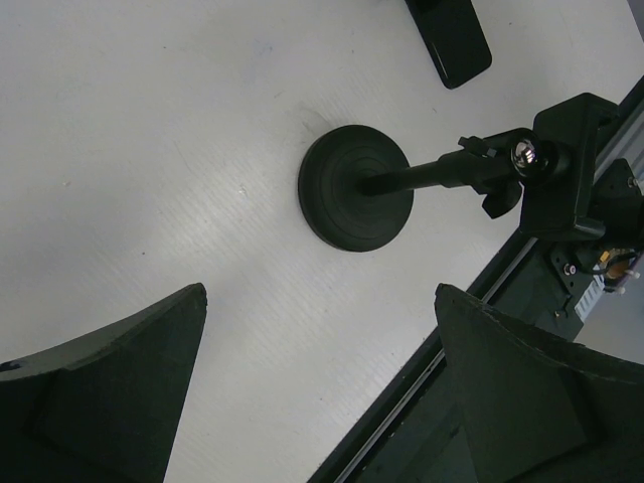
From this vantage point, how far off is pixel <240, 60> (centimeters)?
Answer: 31.3
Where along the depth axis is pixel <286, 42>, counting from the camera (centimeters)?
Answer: 32.9
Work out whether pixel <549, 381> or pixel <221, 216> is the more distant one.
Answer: pixel <221, 216>
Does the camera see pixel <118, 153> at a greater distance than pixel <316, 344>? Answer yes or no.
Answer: No.
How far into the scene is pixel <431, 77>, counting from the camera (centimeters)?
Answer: 39.3
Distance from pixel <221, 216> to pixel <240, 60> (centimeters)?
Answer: 12.6
